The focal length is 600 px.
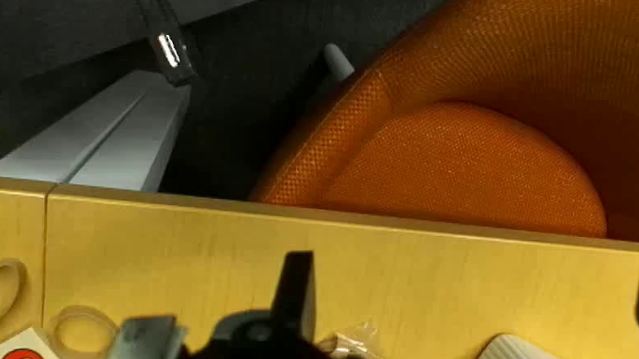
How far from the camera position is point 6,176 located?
445 millimetres

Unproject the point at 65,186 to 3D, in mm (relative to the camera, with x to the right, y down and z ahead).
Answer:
(-172, 6, 427)

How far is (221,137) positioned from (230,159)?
46 millimetres

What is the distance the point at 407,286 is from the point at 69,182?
0.259 metres

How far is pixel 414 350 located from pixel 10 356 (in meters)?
0.293

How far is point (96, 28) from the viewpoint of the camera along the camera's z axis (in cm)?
38.2

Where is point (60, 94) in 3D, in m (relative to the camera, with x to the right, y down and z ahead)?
(-0.463, -0.151, 1.136)

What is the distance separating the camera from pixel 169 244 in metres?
0.426

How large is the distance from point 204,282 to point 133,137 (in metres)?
0.222

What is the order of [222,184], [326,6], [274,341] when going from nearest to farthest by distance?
[274,341]
[326,6]
[222,184]

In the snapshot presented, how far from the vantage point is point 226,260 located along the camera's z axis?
1.422 ft

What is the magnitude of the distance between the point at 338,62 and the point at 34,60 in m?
0.728

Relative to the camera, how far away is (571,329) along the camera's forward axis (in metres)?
0.487

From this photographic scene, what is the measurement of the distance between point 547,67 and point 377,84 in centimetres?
14.5

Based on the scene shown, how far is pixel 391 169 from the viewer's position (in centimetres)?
60.5

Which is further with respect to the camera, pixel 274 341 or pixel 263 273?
pixel 263 273

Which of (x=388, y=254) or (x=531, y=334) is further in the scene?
(x=531, y=334)

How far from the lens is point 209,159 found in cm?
118.4

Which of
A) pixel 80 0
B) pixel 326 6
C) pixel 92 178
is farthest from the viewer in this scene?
pixel 326 6

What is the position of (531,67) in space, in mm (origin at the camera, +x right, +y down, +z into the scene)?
(181, -96, 502)

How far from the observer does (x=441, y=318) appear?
467 mm

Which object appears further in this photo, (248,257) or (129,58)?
(129,58)

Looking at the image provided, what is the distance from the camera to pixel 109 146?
554 millimetres
